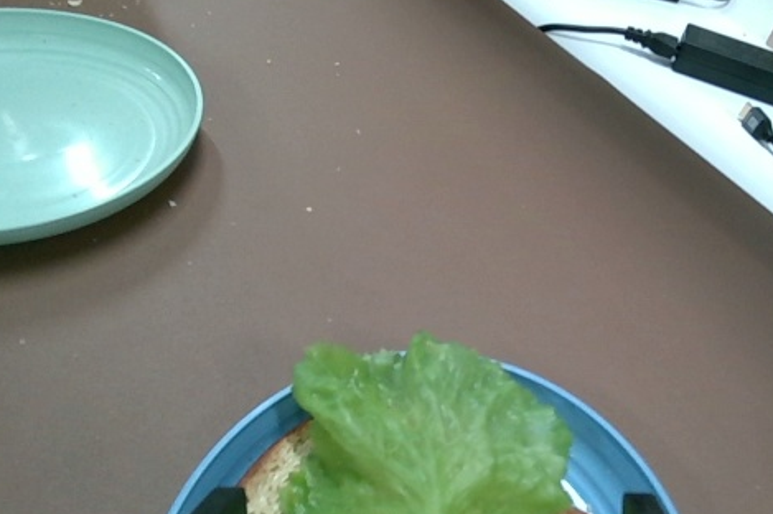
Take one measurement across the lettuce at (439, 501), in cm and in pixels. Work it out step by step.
Physical size ≈ 10.3 cm
Endpoints: (284, 495), (567, 506)
Apparent size = √((567 − 284)² + (506 − 495)²) = 283 px
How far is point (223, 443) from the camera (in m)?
0.233
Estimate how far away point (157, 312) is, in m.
0.297
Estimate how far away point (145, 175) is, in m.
0.317
